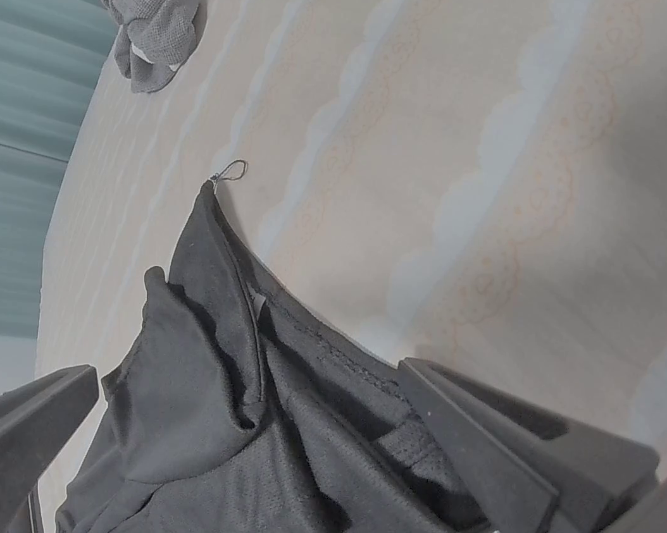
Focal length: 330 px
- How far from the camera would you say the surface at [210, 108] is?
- Roughly 21.7 centimetres.
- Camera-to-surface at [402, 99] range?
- Roughly 12.1 centimetres.
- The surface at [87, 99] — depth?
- Roughly 108.8 centimetres.
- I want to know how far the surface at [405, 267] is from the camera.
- Roughly 11.7 centimetres.
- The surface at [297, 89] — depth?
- Roughly 15.9 centimetres.
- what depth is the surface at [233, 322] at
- Roughly 15.6 centimetres.
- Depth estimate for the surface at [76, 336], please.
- Roughly 41.1 centimetres.
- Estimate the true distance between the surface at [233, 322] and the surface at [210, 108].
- Roughly 16.5 centimetres.
